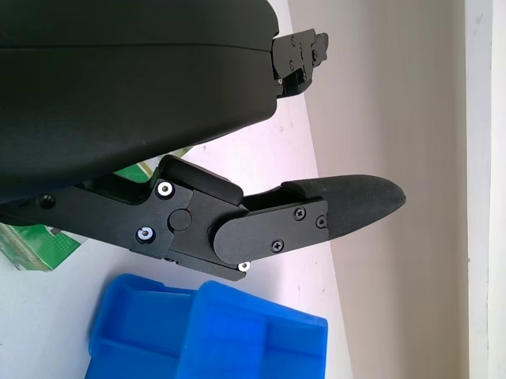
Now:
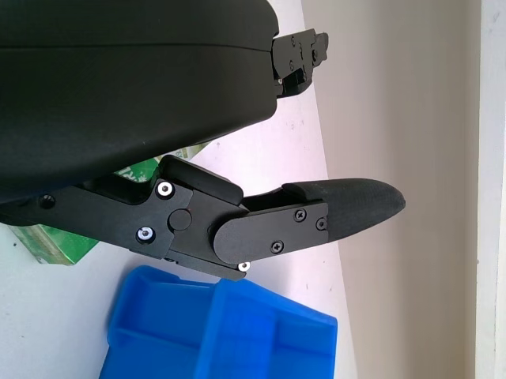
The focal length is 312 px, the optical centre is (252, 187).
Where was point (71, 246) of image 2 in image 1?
[49, 252]
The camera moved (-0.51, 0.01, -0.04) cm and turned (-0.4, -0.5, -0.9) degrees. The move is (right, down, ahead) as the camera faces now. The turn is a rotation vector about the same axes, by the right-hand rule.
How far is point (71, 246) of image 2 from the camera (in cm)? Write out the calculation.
Same point in image 1: (49, 252)
Lens distortion: small
Without the rotation = (49, 252) rotated by (0.4, 0.5, 0.9) degrees = (52, 246)
Parallax in x = 52 - 71 = -19 px
Pixels from centre = 52 - 252 = -200 px
Depth = (focal length × move right - pixels from centre × move ahead) / parallax = (312 × (-0.51) - (-200) × (-0.04)) / (-19) = (-159.12 - 8) / (-19) = -167.12 / (-19) = 8.8 cm
